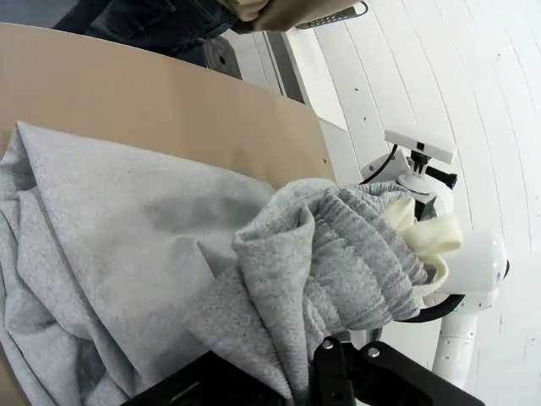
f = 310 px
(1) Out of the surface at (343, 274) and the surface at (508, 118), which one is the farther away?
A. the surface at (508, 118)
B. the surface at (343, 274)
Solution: A
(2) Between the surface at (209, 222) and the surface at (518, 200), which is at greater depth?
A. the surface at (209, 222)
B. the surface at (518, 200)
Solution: B
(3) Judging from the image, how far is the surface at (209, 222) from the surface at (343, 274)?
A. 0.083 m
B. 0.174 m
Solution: B
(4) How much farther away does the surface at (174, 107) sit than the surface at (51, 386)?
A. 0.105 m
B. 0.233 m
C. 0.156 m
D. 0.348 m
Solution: C
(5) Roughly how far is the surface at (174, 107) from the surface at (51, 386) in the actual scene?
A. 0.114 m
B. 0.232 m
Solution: B
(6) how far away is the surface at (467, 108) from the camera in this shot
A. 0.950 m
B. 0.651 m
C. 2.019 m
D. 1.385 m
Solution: D
